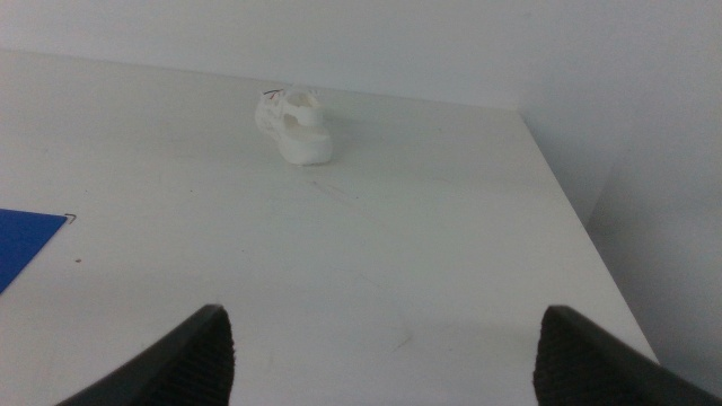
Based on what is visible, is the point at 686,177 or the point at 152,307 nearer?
the point at 152,307

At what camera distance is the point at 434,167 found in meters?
0.503

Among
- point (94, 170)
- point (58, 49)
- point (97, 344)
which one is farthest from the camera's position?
point (58, 49)

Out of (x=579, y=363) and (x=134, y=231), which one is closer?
(x=579, y=363)

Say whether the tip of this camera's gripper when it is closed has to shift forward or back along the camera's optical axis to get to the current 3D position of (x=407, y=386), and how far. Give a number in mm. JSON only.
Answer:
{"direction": "forward", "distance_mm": 160}

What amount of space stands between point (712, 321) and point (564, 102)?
0.296 m

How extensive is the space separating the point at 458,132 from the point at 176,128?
0.306 metres

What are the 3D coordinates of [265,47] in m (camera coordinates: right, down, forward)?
(-0.103, -0.186, 0.602)

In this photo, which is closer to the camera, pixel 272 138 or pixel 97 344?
pixel 97 344

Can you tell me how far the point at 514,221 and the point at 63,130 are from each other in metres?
0.419

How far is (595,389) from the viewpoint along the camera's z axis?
93 mm

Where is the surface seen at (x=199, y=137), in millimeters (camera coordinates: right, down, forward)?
(-151, -67, 500)

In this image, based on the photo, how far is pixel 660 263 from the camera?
577mm

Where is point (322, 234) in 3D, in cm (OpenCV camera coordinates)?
(-2.4, 2.2, 38.8)

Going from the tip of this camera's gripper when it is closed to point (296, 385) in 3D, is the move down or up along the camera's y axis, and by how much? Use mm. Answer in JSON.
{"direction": "down", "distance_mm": 63}

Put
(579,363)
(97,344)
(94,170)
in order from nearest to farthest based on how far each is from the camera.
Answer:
(579,363), (97,344), (94,170)

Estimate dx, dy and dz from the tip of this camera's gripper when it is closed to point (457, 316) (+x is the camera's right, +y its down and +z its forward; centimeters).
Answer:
(6.0, 3.9, 21.0)

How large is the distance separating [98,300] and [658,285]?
564mm

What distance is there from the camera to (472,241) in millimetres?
402

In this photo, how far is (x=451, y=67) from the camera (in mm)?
615

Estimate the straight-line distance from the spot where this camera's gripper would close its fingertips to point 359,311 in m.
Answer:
0.206

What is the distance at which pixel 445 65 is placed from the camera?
24.18 inches

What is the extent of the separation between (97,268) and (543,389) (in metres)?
0.298

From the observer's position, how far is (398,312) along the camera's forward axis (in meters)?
0.326

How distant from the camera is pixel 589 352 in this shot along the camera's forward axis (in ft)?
0.312

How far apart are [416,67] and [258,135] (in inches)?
8.64

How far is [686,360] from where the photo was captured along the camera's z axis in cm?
52.0
